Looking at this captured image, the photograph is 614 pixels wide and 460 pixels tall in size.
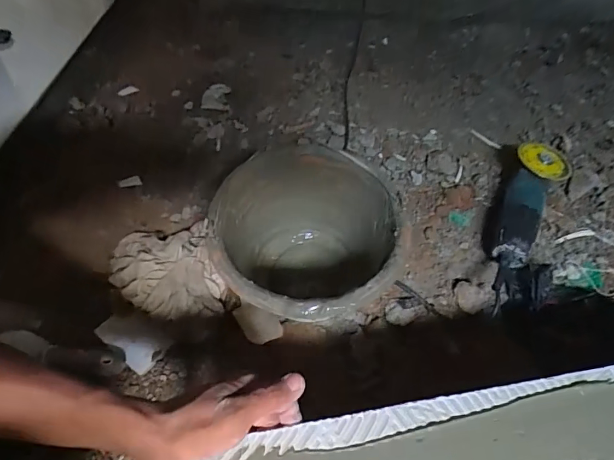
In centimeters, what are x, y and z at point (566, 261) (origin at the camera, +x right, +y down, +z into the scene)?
(42.6, 5.2, 70.0)

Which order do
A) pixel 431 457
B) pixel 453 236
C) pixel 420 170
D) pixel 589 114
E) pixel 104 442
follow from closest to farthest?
1. pixel 104 442
2. pixel 431 457
3. pixel 453 236
4. pixel 420 170
5. pixel 589 114

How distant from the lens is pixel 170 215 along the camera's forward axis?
75.8 cm

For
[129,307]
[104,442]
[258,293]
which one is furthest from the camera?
[129,307]

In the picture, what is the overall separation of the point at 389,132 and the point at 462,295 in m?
0.391

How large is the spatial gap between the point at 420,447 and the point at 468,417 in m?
0.056

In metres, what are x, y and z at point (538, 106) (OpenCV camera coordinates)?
(0.518, -0.276, 0.953)

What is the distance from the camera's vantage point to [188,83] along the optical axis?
1.040 metres

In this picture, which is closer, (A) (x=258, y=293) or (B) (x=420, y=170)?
(A) (x=258, y=293)

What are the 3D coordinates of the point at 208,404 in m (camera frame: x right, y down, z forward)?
(-0.077, 0.137, 0.334)

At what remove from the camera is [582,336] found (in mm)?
593

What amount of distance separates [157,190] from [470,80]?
2.416 ft

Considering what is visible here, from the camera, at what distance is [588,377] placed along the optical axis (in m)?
0.417

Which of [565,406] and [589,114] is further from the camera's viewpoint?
[589,114]

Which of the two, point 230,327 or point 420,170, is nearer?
point 230,327

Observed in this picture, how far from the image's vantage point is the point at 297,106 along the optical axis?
92.7cm

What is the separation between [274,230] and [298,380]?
1.151 ft

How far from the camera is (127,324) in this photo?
61.5 centimetres

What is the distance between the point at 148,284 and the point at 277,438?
1.045ft

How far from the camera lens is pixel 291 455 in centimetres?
36.6

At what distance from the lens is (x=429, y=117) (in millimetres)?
931

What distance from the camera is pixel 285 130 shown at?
894 millimetres

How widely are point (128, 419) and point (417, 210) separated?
58.8cm
